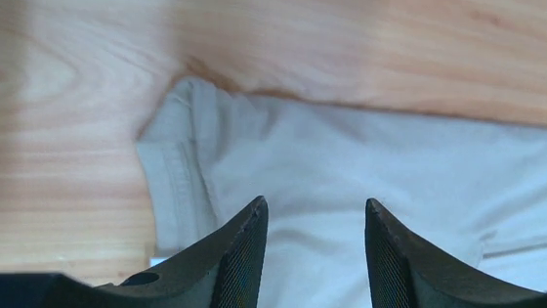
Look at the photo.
[request] Can you see if the cloth at (482,188) is left of the fingertips? Yes or no?
[reply] No.
[request] How far does the camera sit from the cloth at (482,188), in centimetres?
[reply] 29.5 centimetres.
